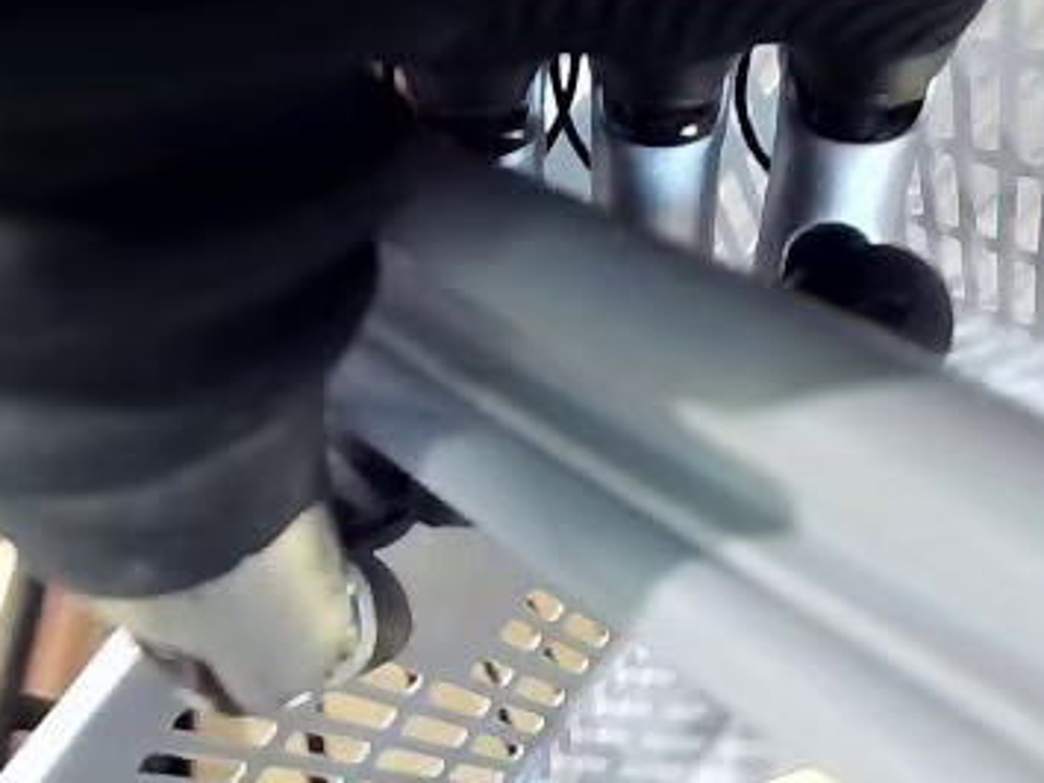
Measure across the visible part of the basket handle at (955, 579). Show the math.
Physical size ≈ 3.3 cm
Edges: (846, 782), (1041, 422)
Size in pixels = √((1041 - 846)² + (782 - 422)²) = 409 px
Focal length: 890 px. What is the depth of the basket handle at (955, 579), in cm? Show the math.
Distance from the camera = focal length · physical size / size in pixels = 890 · 3.3 / 409 = 7.2 cm
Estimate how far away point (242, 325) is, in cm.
6.1
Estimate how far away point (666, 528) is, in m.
0.08
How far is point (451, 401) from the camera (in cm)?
8.5
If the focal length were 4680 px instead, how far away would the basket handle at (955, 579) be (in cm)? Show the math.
Distance from the camera = focal length · physical size / size in pixels = 4680 · 3.3 / 409 = 37.8 cm
